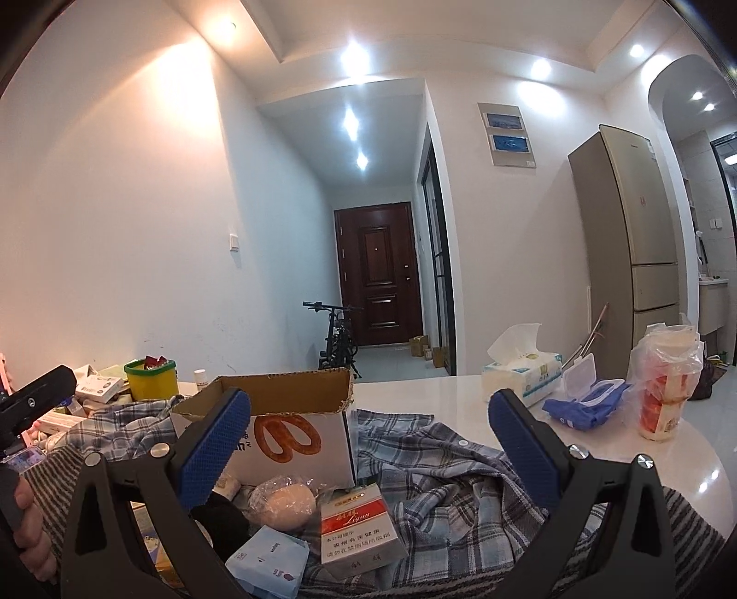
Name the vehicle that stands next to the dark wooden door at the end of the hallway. A black bicycle
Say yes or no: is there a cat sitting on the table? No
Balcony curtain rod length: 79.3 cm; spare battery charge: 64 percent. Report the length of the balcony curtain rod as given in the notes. 79.3 cm
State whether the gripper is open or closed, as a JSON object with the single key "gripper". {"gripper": "open"}
Check which of the spot at pixel (444, 230) and the smooth white table at (438, 396) is farther from the camera. I'd go with the spot at pixel (444, 230).
